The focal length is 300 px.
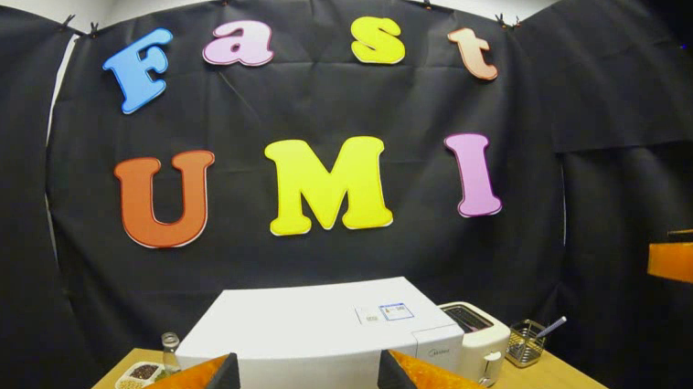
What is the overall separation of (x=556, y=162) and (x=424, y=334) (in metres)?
0.921

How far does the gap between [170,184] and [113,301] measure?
16.84 inches

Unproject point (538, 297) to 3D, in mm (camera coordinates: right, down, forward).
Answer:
(713, 386, 831)

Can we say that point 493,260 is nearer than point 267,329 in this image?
No

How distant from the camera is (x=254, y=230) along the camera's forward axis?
728 millimetres

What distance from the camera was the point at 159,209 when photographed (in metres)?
0.663

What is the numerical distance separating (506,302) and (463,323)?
0.474 meters

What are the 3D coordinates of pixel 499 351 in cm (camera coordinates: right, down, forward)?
(28.7, 30.1, 40.0)

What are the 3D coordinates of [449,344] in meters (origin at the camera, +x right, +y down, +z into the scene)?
(0.140, 0.213, 0.314)

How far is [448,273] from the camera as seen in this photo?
800 millimetres

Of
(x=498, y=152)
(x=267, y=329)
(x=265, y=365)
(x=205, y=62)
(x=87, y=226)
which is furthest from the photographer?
(x=498, y=152)

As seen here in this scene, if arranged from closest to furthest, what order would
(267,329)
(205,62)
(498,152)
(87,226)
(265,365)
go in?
(265,365) < (267,329) < (87,226) < (205,62) < (498,152)

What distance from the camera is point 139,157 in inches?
25.95

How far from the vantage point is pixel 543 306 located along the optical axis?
82.9 cm

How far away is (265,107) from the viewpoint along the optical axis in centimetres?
77.4

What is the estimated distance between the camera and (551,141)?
85.1 cm

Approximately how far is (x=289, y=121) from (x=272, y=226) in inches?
13.05

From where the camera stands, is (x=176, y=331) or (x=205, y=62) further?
(x=205, y=62)

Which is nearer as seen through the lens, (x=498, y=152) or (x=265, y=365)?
(x=265, y=365)

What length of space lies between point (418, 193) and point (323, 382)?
636 mm

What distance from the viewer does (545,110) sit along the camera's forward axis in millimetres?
854

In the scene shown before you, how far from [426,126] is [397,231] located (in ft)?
1.216

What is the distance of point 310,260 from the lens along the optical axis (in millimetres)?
753
